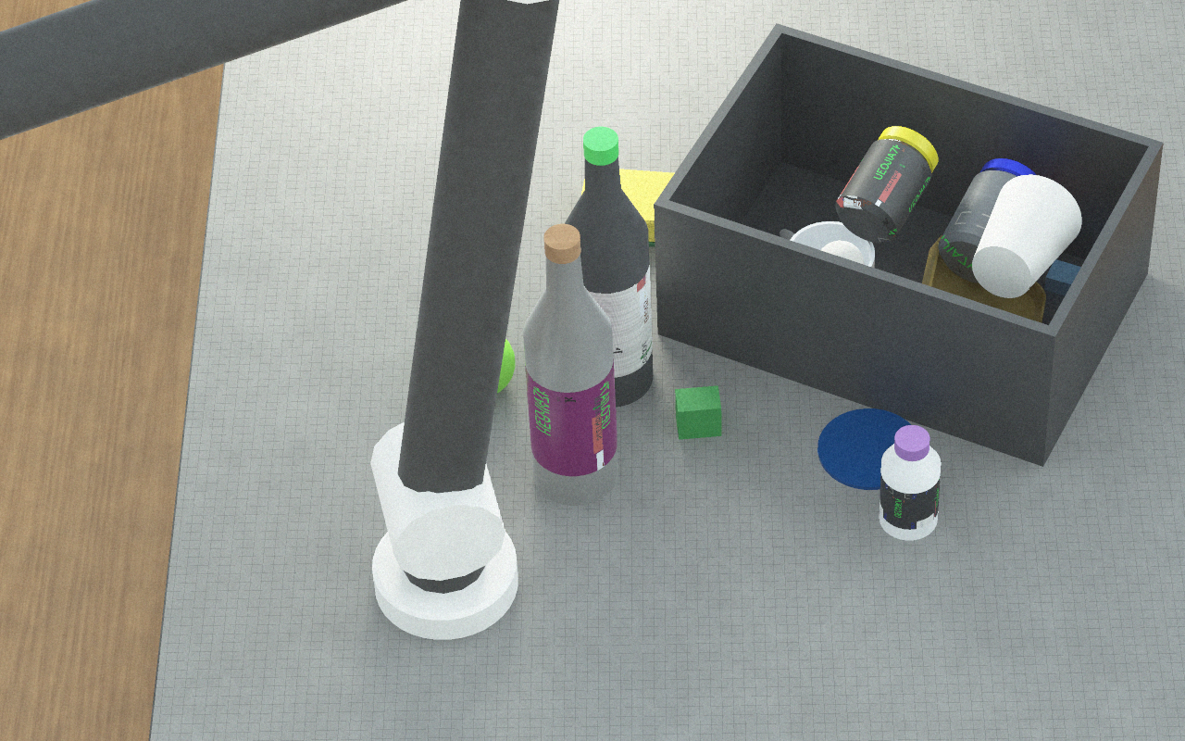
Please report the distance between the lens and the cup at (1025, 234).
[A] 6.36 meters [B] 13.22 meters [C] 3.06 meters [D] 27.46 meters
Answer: C
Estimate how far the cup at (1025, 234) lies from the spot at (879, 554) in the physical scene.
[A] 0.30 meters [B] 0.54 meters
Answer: A
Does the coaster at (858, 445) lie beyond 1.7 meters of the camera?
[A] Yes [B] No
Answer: A
